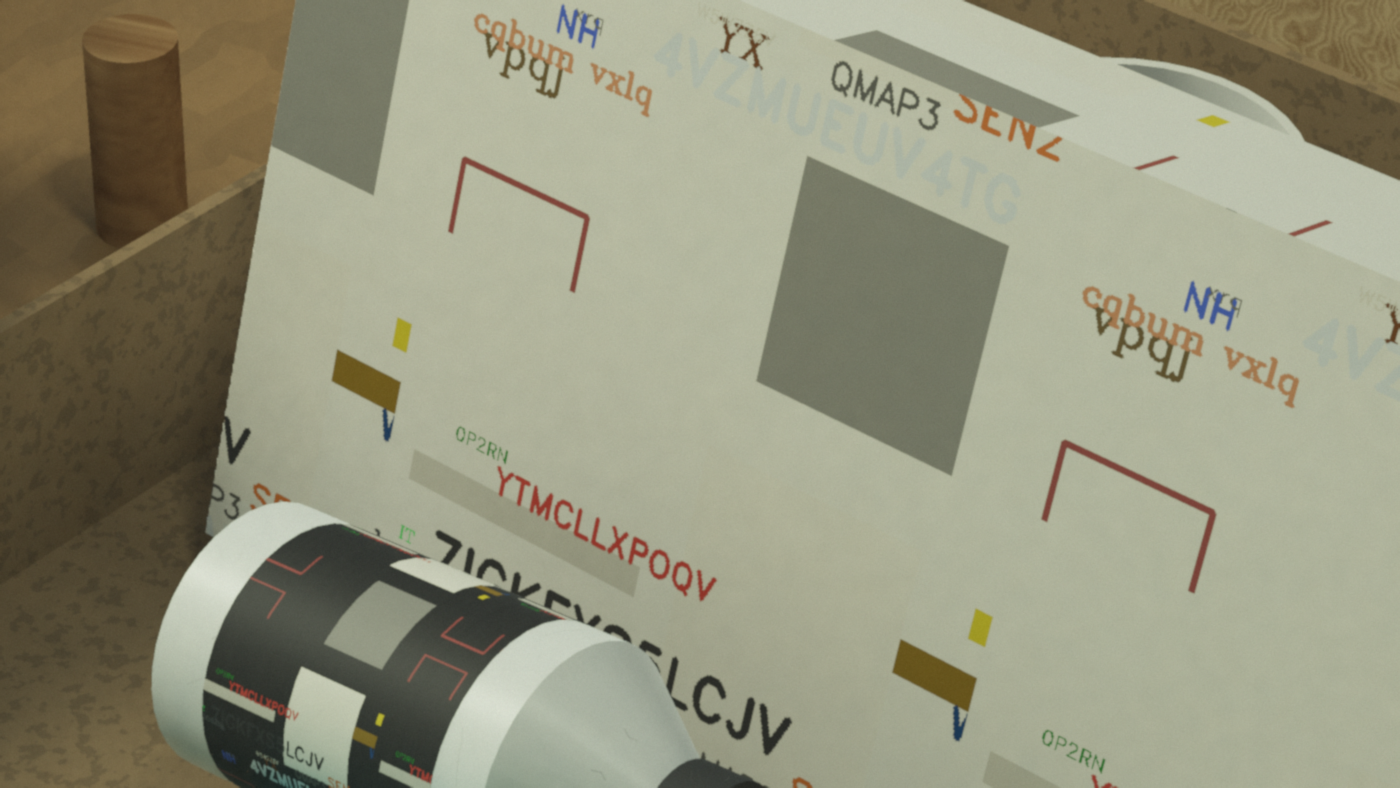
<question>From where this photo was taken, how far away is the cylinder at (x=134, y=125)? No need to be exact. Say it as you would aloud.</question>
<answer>One thousand eighty-nine millimetres.</answer>
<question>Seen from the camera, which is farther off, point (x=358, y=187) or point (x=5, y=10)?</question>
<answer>Point (x=5, y=10).</answer>
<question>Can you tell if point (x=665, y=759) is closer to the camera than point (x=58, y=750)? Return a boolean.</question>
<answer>True</answer>
